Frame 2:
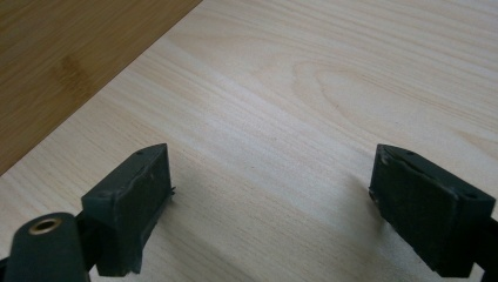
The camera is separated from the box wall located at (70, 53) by 107 mm.
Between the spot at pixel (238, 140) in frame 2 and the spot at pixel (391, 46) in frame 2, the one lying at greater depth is the spot at pixel (391, 46) in frame 2.
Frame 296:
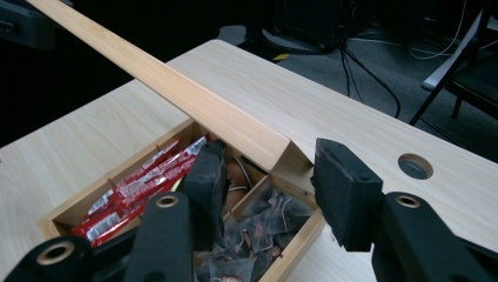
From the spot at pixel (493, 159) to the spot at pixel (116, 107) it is 1510 mm.
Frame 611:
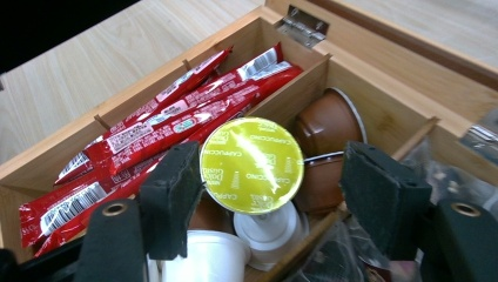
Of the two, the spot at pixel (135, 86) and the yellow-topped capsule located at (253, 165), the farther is the spot at pixel (135, 86).
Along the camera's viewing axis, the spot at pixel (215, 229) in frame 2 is 95 mm out.
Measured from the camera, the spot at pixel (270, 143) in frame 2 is 113 mm away.
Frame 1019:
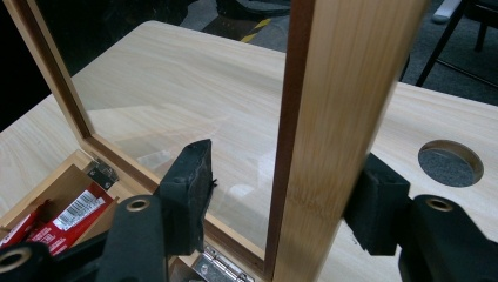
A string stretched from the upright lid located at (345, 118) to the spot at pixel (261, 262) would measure 110 mm.
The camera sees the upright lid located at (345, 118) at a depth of 48 mm.
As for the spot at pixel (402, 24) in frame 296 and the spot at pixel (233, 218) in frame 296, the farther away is the spot at pixel (402, 24) in frame 296.
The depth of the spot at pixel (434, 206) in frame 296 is 349 mm.
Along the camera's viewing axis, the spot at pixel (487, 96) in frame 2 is 123 mm out.
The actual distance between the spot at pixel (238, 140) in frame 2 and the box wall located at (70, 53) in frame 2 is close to 80 mm.
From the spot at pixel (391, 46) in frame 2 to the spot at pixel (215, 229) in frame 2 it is 135 mm.
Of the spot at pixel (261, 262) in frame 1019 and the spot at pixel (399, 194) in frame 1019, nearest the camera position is the spot at pixel (399, 194) in frame 1019.
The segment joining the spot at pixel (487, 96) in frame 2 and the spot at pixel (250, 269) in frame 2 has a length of 137 mm.
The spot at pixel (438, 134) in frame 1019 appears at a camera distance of 252 mm.
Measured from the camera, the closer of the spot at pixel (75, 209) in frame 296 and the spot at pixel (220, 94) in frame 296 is the spot at pixel (75, 209) in frame 296.
